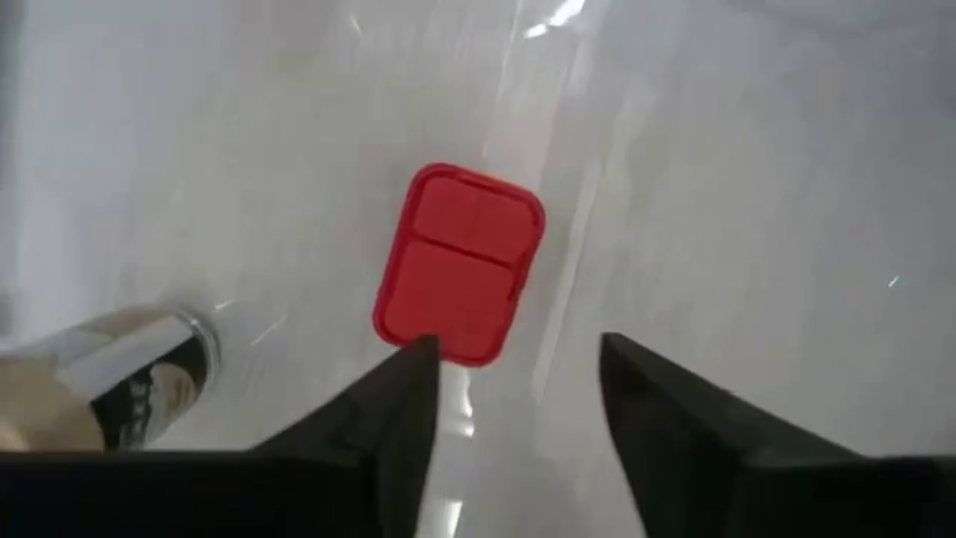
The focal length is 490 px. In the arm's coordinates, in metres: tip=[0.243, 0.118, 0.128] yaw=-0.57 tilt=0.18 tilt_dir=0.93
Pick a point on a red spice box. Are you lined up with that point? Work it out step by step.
Red spice box: at (456, 266)
Going straight down, the gripper lands at: (508, 295)
Error right in the picture ≈ -0.019 m
Error up in the picture ≈ 0.011 m
Picture right, in the arm's axes = (cos(yaw), sin(yaw)) = (cos(-0.57), sin(-0.57)) = (0.842, -0.540)
Picture up, in the arm's axes = (-sin(yaw), cos(yaw)) = (0.540, 0.842)
Move = error right × picture right + error up × picture up = -0.019 × (0.842, -0.540) + 0.011 × (0.540, 0.842) = (-0.010, 0.020) m
Target = tip + move = (0.243, 0.118) + (-0.010, 0.020) = (0.233, 0.138) m
Distance to move = √((-0.010)² + 0.020²) = 0.022 m
Lined up (within 0.02 m)? 0.022 ≥ 0.02, so no
